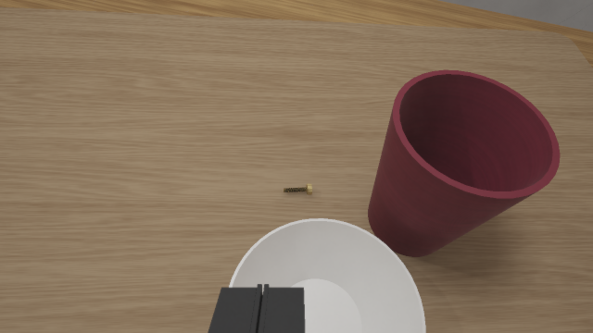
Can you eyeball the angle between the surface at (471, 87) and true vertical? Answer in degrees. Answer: 7
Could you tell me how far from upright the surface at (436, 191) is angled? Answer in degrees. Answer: 7
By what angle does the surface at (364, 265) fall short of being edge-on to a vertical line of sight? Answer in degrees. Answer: 36
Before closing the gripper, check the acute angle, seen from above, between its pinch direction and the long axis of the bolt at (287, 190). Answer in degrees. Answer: 6
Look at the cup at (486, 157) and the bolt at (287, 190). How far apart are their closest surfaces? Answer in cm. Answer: 3.6
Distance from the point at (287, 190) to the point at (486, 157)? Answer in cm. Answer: 11.6
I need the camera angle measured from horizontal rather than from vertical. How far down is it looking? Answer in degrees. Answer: 55
